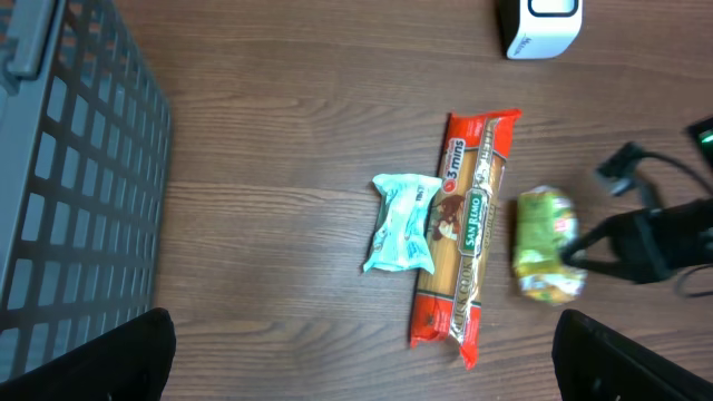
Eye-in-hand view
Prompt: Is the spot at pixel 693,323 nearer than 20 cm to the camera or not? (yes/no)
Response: no

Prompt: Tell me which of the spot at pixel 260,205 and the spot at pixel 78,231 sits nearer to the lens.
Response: the spot at pixel 78,231

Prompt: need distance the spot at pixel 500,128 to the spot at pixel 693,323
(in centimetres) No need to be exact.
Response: ~36 cm

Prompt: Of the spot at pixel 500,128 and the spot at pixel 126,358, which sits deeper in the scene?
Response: the spot at pixel 500,128

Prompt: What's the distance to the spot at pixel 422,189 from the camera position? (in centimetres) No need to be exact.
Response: ~44 cm

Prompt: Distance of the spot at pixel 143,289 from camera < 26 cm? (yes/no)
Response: no

